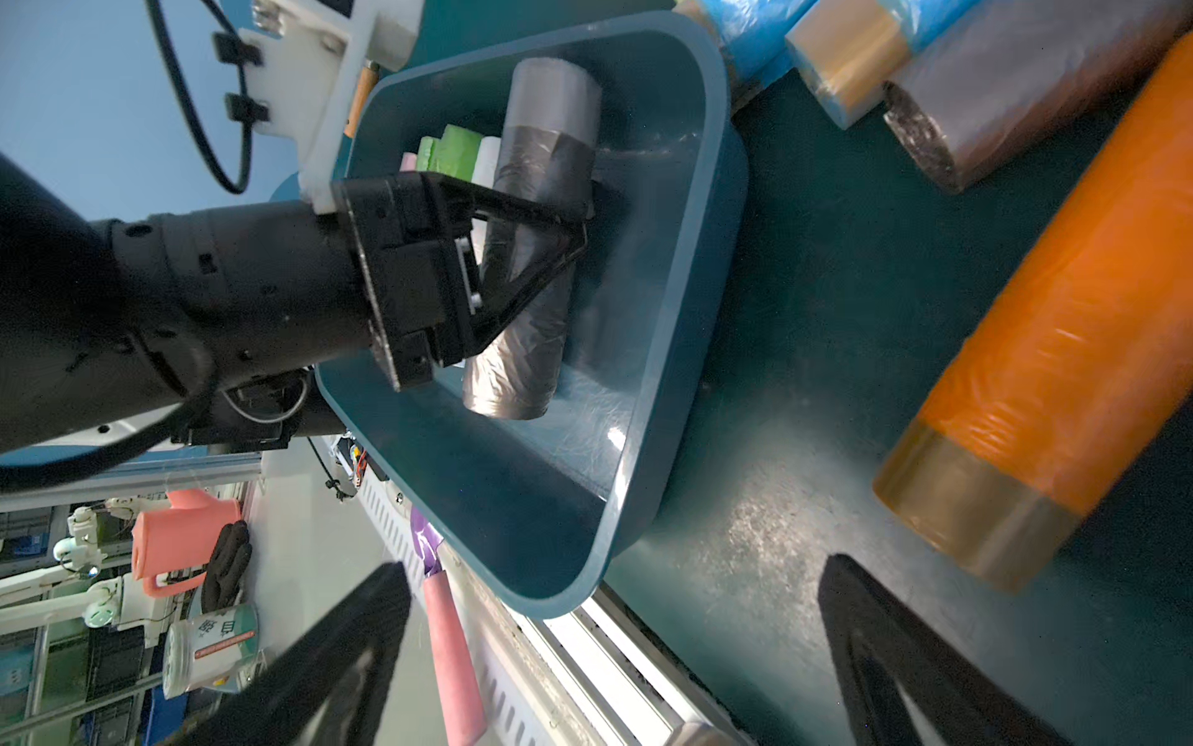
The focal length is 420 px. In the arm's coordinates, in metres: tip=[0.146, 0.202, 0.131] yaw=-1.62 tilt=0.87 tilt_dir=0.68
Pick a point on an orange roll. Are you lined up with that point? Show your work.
Orange roll: at (1066, 382)
Going straight down, the gripper lands at: (777, 511)
Offset right in the image ≈ 0.088 m
Offset up in the image ≈ 0.046 m
Image right, in the arm's axes = (cos(yaw), sin(yaw)) = (cos(-1.62), sin(-1.62)) = (-0.049, -0.999)
Image up, in the arm's axes = (-sin(yaw), cos(yaw)) = (0.999, -0.049)
Move = offset right × image right + offset up × image up = 0.088 × (-0.049, -0.999) + 0.046 × (0.999, -0.049) = (0.042, -0.090) m
Goal = tip + move = (0.146, 0.202) + (0.042, -0.090) = (0.188, 0.112) m
Distance to move = √(0.042² + (-0.090)²) = 0.099 m
Lined up (within 0.02 m)? 0.099 ≥ 0.02, so no
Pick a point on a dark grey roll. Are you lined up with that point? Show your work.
Dark grey roll: at (1029, 60)
Going straight down, the gripper lands at: (777, 511)
Offset right in the image ≈ 0.090 m
Offset up in the image ≈ 0.136 m
Image right, in the arm's axes = (cos(yaw), sin(yaw)) = (cos(-1.62), sin(-1.62)) = (-0.049, -0.999)
Image up, in the arm's axes = (-sin(yaw), cos(yaw)) = (0.999, -0.049)
Move = offset right × image right + offset up × image up = 0.090 × (-0.049, -0.999) + 0.136 × (0.999, -0.049) = (0.131, -0.097) m
Goal = tip + move = (0.146, 0.202) + (0.131, -0.097) = (0.277, 0.105) m
Distance to move = √(0.131² + (-0.097)²) = 0.163 m
Lined up (within 0.02 m)? 0.163 ≥ 0.02, so no
